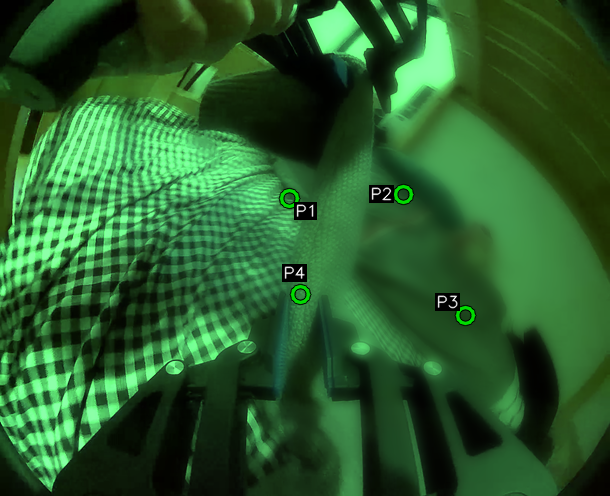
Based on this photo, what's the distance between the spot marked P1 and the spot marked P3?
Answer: 42.3 cm
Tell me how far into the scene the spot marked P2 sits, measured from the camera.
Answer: 60.9 cm
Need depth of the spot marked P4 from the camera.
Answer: 11.4 cm
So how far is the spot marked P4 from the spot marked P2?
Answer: 59.1 cm
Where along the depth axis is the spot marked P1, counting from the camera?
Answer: 46.2 cm
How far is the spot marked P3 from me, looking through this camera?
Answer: 36.8 cm
